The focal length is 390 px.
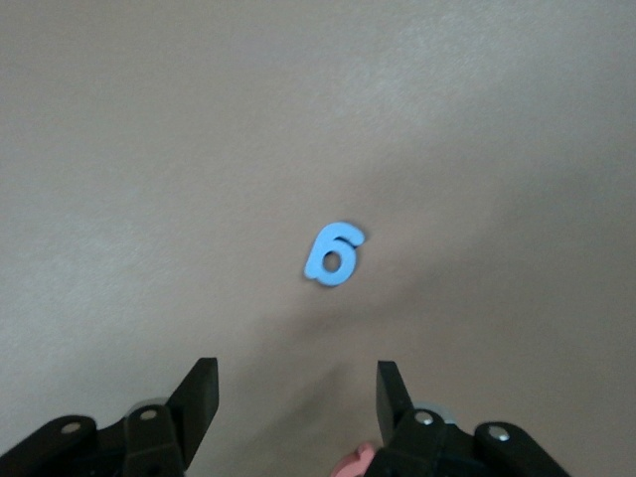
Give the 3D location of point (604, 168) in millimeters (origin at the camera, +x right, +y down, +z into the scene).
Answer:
(154, -40, 207)

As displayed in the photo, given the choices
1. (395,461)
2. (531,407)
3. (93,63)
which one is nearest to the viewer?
(395,461)

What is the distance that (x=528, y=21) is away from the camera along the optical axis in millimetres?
200

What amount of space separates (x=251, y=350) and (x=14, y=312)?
4.91 inches

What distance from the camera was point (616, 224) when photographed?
0.21 m

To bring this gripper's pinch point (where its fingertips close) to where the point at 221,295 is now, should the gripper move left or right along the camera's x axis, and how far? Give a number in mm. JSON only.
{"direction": "left", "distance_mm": 42}

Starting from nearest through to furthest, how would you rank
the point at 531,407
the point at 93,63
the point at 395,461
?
the point at 395,461 < the point at 93,63 < the point at 531,407

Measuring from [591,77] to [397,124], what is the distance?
4.26 inches

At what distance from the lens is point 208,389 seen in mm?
143

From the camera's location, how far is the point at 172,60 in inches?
7.63

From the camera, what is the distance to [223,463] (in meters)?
0.21

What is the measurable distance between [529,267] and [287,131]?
14.9 cm

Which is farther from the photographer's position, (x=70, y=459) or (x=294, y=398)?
(x=294, y=398)

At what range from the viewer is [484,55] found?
0.657 feet

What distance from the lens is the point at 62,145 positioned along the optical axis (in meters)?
0.19

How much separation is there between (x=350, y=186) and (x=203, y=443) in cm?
16.0

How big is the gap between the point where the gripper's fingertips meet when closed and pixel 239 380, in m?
0.06

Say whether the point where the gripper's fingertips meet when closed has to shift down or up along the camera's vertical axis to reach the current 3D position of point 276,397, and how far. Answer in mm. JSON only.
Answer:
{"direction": "down", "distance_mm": 21}

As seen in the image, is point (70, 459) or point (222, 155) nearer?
point (70, 459)

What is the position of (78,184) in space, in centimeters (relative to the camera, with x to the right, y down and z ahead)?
(-12.5, -3.0, 19.6)

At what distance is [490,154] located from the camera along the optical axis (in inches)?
8.02

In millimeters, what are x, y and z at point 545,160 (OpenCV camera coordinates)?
(120, -44, 205)

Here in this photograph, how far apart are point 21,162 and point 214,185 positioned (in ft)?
0.32

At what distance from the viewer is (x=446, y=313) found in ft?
0.68

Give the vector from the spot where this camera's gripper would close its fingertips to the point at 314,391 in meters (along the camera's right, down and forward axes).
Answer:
(0.007, 0.018, 0.044)

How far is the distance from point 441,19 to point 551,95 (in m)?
0.07

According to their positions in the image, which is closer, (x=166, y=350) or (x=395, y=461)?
(x=395, y=461)
